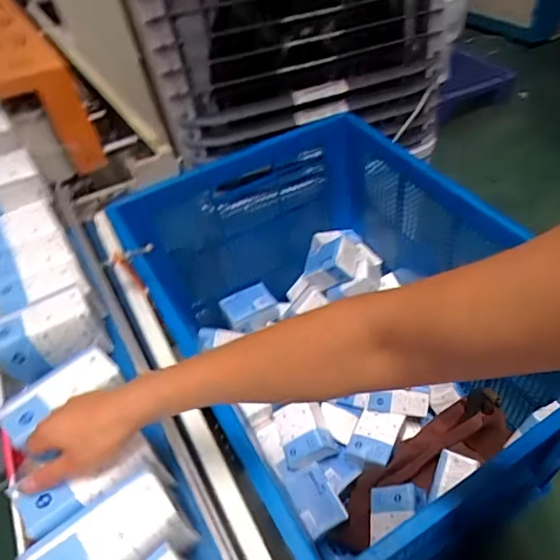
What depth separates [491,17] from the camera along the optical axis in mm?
2124

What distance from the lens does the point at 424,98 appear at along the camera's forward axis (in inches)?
46.38

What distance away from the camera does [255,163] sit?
1.049 m

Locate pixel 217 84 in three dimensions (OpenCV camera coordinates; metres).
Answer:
(-0.116, -0.377, 0.993)

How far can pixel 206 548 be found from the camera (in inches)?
17.59

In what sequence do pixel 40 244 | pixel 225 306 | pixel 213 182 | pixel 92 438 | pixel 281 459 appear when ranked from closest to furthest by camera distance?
pixel 92 438 < pixel 40 244 < pixel 281 459 < pixel 213 182 < pixel 225 306

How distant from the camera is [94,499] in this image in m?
0.429

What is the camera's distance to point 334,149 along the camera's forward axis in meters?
1.075

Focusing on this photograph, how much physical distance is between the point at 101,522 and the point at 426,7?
110.3 centimetres

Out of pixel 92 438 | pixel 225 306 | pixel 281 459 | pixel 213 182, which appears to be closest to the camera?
pixel 92 438

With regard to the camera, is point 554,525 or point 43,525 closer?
point 43,525

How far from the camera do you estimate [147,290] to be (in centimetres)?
75.6

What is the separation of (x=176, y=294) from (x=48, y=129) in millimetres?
413

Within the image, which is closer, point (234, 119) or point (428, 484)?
point (428, 484)

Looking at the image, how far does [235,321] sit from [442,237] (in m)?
0.513

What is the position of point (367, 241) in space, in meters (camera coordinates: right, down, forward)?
(0.227, -0.096, 1.199)

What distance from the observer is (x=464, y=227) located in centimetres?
80.5

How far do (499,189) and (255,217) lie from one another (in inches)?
54.61

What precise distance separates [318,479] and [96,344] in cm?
46.8

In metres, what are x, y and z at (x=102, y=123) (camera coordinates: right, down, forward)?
(-0.462, -0.408, 1.371)

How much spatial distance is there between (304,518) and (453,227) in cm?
58.6

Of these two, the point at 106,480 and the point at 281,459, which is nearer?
the point at 106,480

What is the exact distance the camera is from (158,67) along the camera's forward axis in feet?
3.201
